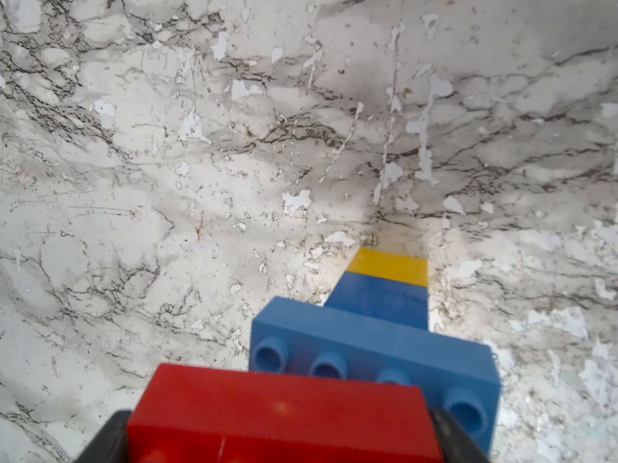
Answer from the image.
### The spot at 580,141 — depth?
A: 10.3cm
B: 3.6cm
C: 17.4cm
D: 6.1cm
C

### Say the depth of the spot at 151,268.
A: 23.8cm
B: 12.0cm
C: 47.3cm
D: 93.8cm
A

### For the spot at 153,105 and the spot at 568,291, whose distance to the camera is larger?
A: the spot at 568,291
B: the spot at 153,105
B

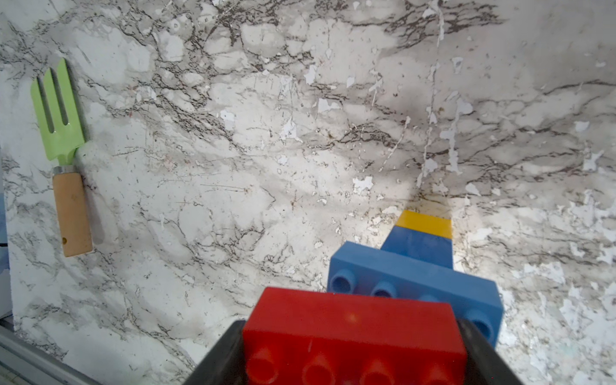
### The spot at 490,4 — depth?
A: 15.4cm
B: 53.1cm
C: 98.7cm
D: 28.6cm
A

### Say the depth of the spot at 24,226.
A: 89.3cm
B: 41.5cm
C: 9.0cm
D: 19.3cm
B

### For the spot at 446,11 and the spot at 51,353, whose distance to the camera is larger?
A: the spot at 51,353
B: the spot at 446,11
A

